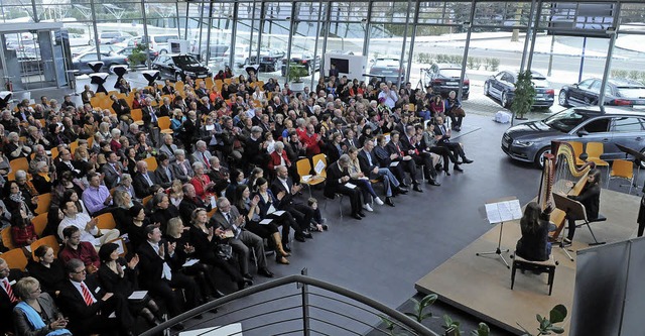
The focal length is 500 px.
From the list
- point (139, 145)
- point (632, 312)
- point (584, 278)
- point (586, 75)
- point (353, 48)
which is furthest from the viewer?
point (353, 48)

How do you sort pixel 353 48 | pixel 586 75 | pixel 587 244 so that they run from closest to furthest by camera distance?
pixel 587 244 < pixel 586 75 < pixel 353 48

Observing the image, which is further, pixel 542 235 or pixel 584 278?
pixel 542 235

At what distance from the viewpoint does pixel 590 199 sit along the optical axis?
26.1 ft

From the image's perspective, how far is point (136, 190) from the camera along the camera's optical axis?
830 centimetres

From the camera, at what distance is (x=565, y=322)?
5.89 m

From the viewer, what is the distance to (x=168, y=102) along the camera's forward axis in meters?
13.1

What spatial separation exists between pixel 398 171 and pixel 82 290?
6.54 metres

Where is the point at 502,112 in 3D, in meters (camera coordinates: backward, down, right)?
(-15.91, -1.75, 5.69)

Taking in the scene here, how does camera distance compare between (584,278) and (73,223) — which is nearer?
(584,278)

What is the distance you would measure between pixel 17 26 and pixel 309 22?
10933mm

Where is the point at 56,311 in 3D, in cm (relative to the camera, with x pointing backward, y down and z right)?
(-511, 145, -270)

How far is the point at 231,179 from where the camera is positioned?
326 inches

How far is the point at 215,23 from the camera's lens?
76.5ft

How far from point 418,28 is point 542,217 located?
12.1m

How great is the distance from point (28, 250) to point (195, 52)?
19.3 meters

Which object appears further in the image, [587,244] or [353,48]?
[353,48]

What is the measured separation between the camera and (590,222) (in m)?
8.23

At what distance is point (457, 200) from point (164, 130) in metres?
6.97

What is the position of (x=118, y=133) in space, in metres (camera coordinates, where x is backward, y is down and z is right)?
(-9.96, -0.68, -4.05)

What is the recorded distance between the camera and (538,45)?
15.0 metres

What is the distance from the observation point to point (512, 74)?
15875 millimetres

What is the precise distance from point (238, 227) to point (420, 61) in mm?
12333
